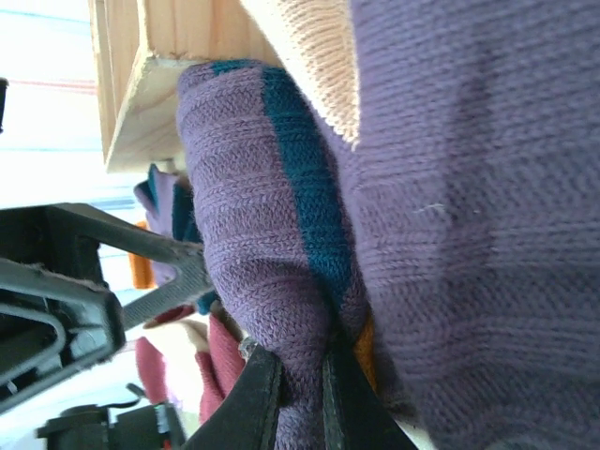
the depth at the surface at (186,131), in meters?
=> ~0.089 meters
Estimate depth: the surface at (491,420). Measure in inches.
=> ~2.6 inches
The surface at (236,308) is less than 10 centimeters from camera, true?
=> yes
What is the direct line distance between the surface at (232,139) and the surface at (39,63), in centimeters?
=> ~76.7 centimeters
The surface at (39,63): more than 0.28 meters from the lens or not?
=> yes
